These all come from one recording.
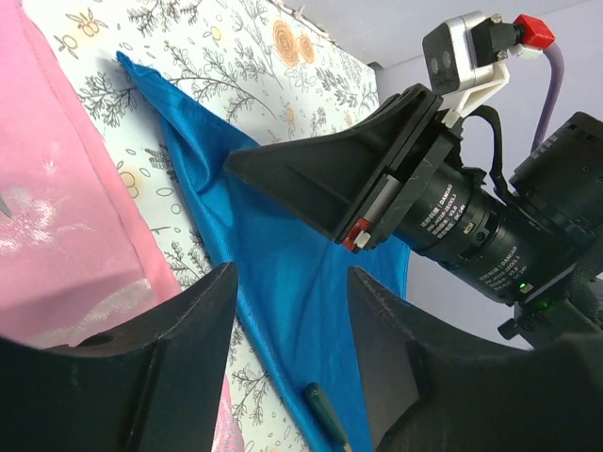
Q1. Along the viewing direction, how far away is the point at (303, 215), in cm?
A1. 21.7 cm

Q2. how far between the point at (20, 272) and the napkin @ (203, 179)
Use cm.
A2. 10.4 cm

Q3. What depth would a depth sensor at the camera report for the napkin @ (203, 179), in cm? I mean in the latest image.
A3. 21.4 cm

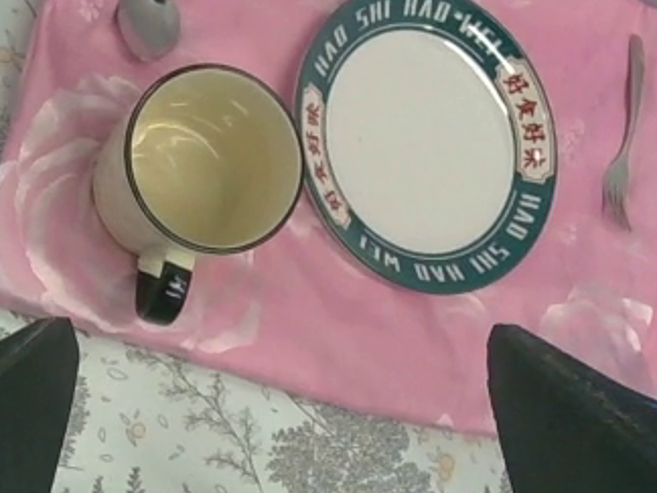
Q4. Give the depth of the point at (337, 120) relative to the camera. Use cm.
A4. 48.9 cm

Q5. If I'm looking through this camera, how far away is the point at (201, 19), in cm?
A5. 45.9 cm

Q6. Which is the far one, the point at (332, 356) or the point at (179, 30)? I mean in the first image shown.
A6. The point at (332, 356)

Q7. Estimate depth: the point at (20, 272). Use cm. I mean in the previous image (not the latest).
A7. 13.2 cm

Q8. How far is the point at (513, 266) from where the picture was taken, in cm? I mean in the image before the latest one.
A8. 22.3 cm

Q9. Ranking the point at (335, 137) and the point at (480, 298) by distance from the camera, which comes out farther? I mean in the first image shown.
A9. The point at (480, 298)

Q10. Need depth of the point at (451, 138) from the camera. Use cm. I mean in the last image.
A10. 53.0 cm

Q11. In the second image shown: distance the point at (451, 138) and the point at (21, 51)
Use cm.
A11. 27.2 cm

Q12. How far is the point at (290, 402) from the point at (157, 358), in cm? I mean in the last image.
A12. 8.5 cm

